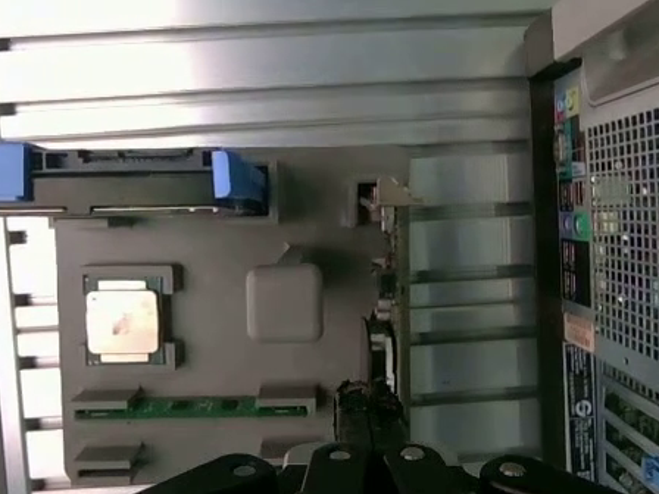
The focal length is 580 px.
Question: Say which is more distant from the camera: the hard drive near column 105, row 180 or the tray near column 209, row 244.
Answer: The tray.

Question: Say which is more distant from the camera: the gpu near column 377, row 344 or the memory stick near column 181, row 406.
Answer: The memory stick.

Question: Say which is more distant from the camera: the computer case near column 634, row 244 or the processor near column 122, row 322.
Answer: The processor.

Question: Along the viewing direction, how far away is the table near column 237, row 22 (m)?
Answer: 0.358 m.

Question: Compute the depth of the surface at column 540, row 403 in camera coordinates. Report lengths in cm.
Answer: 36.1 cm.

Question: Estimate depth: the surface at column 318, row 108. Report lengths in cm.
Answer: 36.1 cm.

